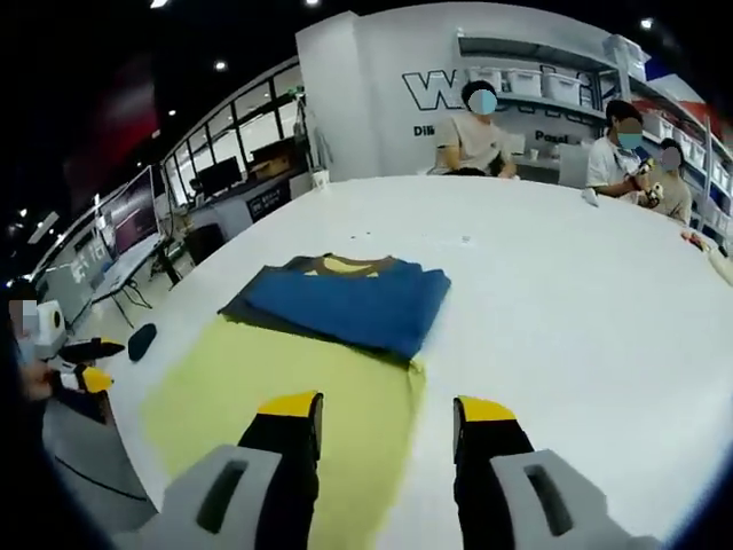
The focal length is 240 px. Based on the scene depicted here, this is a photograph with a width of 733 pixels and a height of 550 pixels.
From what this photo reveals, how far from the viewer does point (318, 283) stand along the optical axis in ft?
1.216

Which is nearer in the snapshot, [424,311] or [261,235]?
[424,311]

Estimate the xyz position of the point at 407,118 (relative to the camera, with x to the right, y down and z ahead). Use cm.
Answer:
(29.0, -179.8, 210.2)

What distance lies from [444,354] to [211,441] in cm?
27.8

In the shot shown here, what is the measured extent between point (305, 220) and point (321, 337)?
489mm

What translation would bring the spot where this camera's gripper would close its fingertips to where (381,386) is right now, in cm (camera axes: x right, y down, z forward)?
(-0.9, 4.0, 9.3)

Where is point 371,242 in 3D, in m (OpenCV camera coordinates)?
(-0.016, -0.091, 0.475)

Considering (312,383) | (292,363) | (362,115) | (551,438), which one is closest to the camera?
(551,438)

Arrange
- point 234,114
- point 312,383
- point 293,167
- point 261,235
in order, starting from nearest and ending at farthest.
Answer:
point 312,383, point 261,235, point 293,167, point 234,114

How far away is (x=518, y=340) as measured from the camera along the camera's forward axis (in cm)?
23.4

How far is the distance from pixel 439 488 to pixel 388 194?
2.536 ft

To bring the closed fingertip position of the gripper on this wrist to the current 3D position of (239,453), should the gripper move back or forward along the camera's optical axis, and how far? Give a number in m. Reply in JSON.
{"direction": "back", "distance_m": 0.077}

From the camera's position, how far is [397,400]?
0.206 metres

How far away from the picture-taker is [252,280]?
419mm

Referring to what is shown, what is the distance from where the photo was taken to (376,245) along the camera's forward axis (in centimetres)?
46.2

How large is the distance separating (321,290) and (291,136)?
3.594 meters

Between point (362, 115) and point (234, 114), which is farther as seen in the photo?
point (234, 114)

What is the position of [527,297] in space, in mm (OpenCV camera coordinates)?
(199, 12, 283)

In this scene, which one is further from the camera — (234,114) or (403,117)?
(234,114)

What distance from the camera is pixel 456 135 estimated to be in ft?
3.688

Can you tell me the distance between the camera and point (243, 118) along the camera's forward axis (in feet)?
9.619

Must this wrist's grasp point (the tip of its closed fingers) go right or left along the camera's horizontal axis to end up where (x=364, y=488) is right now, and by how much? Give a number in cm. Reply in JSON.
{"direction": "left", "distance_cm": 2.3}

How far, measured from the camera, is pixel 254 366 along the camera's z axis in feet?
0.854

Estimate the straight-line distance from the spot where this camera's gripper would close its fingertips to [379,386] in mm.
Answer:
102

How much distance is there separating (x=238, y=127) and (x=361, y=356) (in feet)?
15.577

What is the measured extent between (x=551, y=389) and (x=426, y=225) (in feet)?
1.343

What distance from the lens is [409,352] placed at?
225mm
